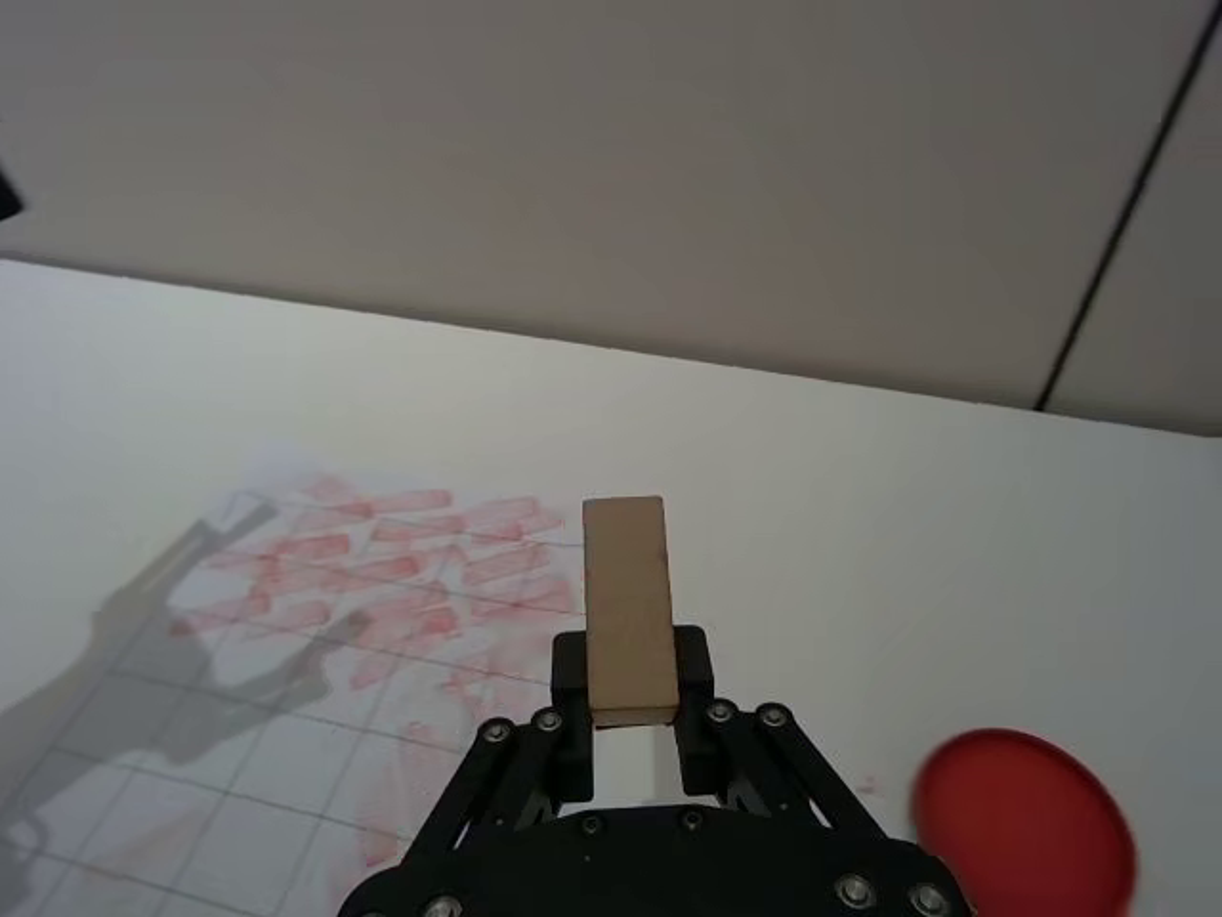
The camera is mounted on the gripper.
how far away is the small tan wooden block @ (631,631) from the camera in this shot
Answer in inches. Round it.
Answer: 6in.
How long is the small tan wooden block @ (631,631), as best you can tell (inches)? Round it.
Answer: 2in.
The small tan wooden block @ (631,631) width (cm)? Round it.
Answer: 2cm.
